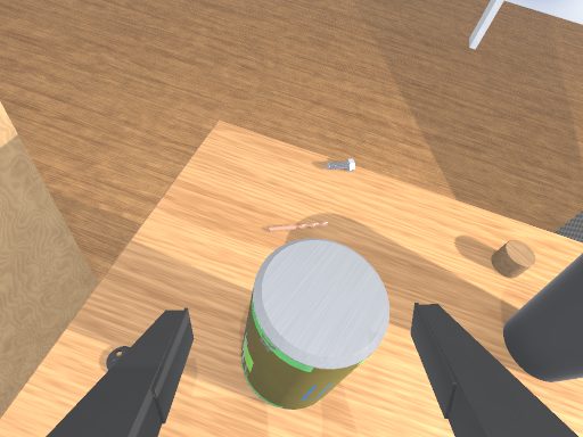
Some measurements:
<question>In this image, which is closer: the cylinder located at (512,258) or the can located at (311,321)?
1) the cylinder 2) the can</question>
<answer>2</answer>
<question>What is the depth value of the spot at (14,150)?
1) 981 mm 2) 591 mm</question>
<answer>2</answer>
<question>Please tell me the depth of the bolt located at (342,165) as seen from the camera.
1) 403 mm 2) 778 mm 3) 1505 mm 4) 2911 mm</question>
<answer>1</answer>
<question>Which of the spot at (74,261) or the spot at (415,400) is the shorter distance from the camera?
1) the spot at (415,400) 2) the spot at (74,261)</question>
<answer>1</answer>
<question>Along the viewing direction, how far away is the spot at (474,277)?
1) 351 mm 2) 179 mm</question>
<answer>1</answer>
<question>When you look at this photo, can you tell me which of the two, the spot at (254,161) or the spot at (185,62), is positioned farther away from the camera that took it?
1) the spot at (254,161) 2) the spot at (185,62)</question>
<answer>2</answer>
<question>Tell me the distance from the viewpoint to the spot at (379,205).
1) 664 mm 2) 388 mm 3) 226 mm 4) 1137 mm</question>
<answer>2</answer>
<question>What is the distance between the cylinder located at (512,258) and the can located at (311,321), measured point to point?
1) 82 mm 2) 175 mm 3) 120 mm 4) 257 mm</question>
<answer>4</answer>
